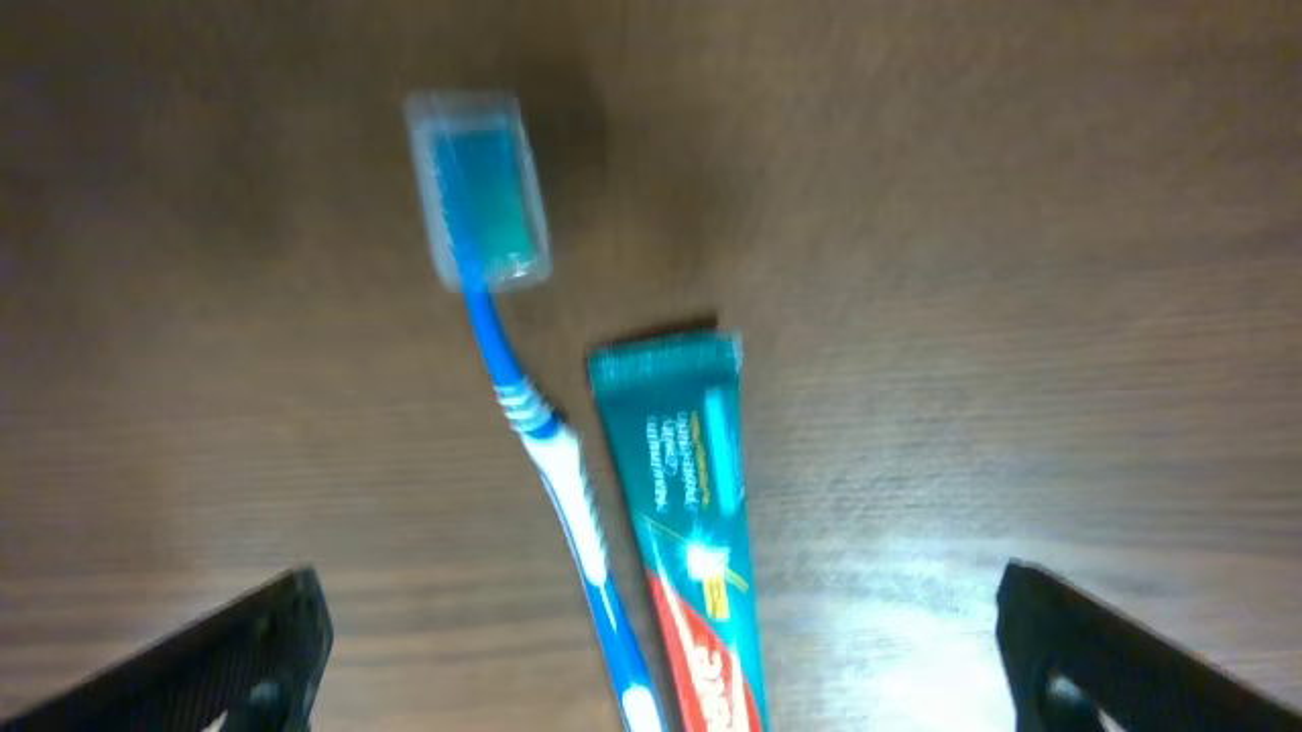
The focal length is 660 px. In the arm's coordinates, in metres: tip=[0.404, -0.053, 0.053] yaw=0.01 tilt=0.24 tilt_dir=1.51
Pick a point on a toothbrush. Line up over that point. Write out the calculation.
Toothbrush: at (550, 438)
Spot straight below the gripper: (641, 482)
Error right in the picture ≈ -0.021 m
Error up in the picture ≈ 0.007 m
Picture right, in the arm's axes = (cos(yaw), sin(yaw)) = (cos(0.01), sin(0.01)) = (1.000, 0.010)
Picture up, in the arm's axes = (-sin(yaw), cos(yaw)) = (-0.010, 1.000)
Move = error right × picture right + error up × picture up = -0.021 × (1.000, 0.010) + 0.007 × (-0.010, 1.000) = (-0.021, 0.007) m
Target = tip + move = (0.404, -0.053) + (-0.021, 0.007) = (0.383, -0.046) m
Distance to move = √((-0.021)² + 0.007²) = 0.022 m
Already lined up (within 0.02 m)? 0.022 ≥ 0.02, so no
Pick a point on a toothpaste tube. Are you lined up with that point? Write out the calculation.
Toothpaste tube: at (666, 379)
Spot straight below the gripper: (641, 482)
Error right in the picture ≈ 0.005 m
Error up in the picture ≈ 0.022 m
Picture right, in the arm's axes = (cos(yaw), sin(yaw)) = (cos(0.01), sin(0.01)) = (1.000, 0.010)
Picture up, in the arm's axes = (-sin(yaw), cos(yaw)) = (-0.010, 1.000)
Move = error right × picture right + error up × picture up = 0.005 × (1.000, 0.010) + 0.022 × (-0.010, 1.000) = (0.005, 0.022) m
Target = tip + move = (0.404, -0.053) + (0.005, 0.022) = (0.409, -0.031) m
Distance to move = √(0.005² + 0.022²) = 0.023 m
Lined up (within 0.02 m)? 0.023 ≥ 0.02, so no
